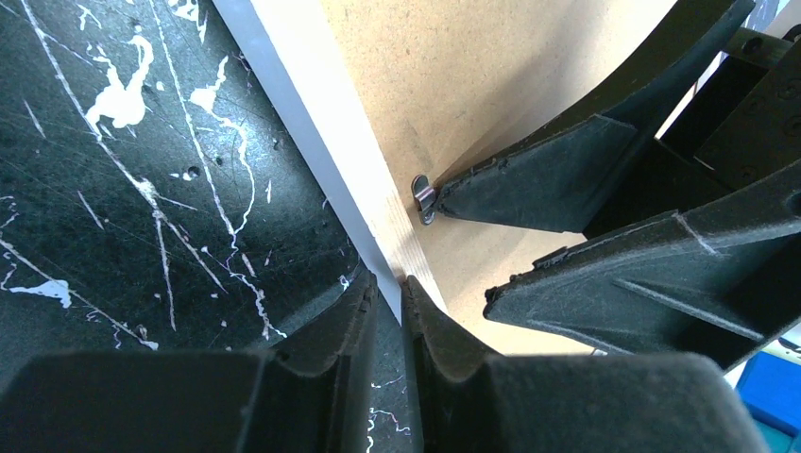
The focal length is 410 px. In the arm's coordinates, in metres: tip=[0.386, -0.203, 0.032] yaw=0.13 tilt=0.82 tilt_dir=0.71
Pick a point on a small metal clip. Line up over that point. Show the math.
Small metal clip: pixel (424, 192)
Spot straight below the gripper: (385, 278)
Gap right in the picture ≈ 0.023 m
Gap up in the picture ≈ 0.026 m
Picture right, in the arm's axes = (cos(yaw), sin(yaw)) = (cos(0.13), sin(0.13)) = (0.992, 0.130)
Picture up, in the arm's axes = (-sin(yaw), cos(yaw)) = (-0.130, 0.992)
Move = gap right × picture right + gap up × picture up = 0.023 × (0.992, 0.130) + 0.026 × (-0.130, 0.992) = (0.019, 0.029) m
New position = tip + move = (0.386, -0.203) + (0.019, 0.029) = (0.405, -0.174) m
Distance to move = √(0.019² + 0.029²) = 0.035 m
Lined up before the move (within 0.02 m)? 0.035 ≥ 0.02, so no
